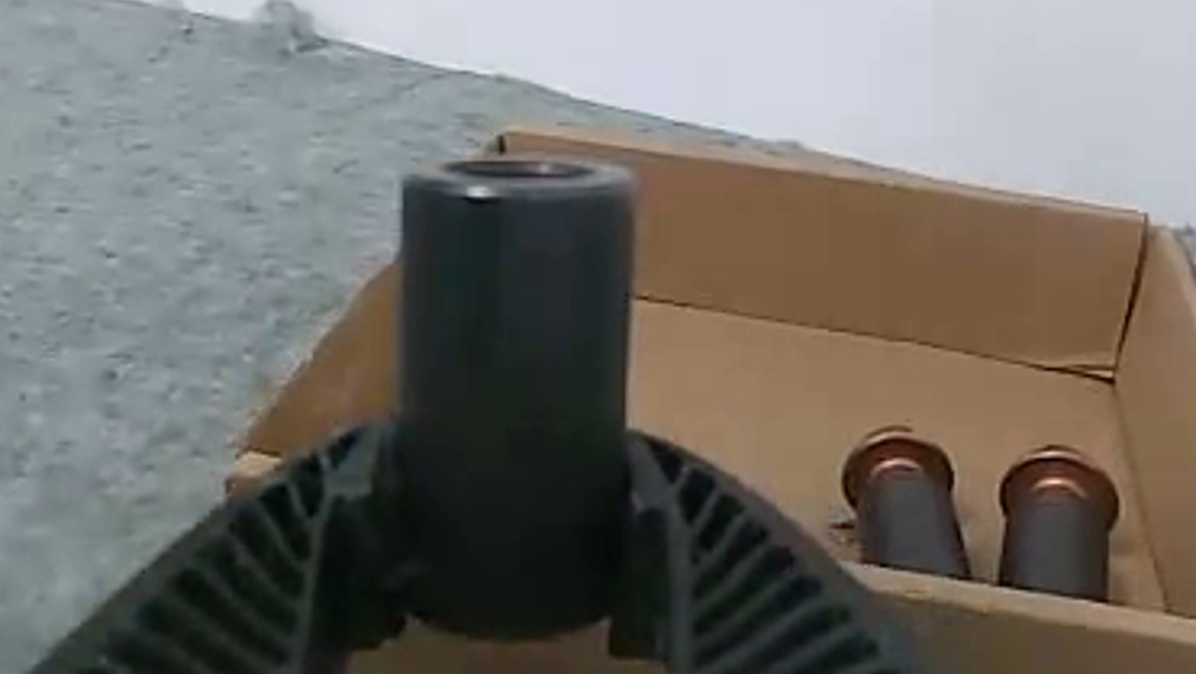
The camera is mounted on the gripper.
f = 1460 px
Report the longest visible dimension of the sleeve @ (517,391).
3.8 centimetres
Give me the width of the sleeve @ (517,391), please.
1.8 centimetres
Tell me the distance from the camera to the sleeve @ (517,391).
11.2 centimetres
